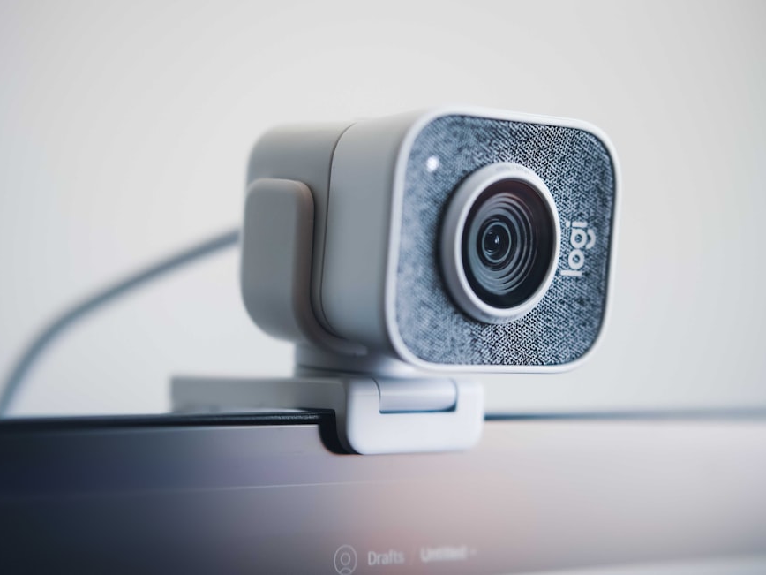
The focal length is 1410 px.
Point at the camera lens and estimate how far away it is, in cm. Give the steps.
Pixel: (499, 242)
Opposite edges: (492, 321), (506, 164)
Size in pixels = √((506 − 492)² + (321 − 164)²) = 158 px
Actual size ≈ 2.8 cm
Distance = focal length × actual size / size in pixels = 1410 × 2.8 / 158 = 25.0 cm
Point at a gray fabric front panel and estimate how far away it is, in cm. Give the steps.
Pixel: (565, 294)
Opposite edges: (487, 363), (519, 123)
Size in pixels = √((519 − 487)² + (363 − 123)²) = 242 px
Actual size ≈ 4.3 cm
Distance = focal length × actual size / size in pixels = 1410 × 4.3 / 242 = 25.1 cm
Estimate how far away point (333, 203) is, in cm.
25.4
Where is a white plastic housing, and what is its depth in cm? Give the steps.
Pixel: (356, 238)
Opposite edges: (345, 370), (369, 121)
Size in pixels = √((369 − 345)² + (370 − 121)²) = 250 px
Actual size ≈ 4.4 cm
Distance = focal length × actual size / size in pixels = 1410 × 4.4 / 250 = 24.8 cm
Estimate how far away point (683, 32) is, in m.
0.46
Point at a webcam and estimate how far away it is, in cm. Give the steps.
Pixel: (427, 263)
Opposite edges: (212, 397), (614, 200)
Size in pixels = √((614 − 212)² + (397 − 200)²) = 448 px
Actual size ≈ 8.1 cm
Distance = focal length × actual size / size in pixels = 1410 × 8.1 / 448 = 25.5 cm
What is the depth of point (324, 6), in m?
0.40
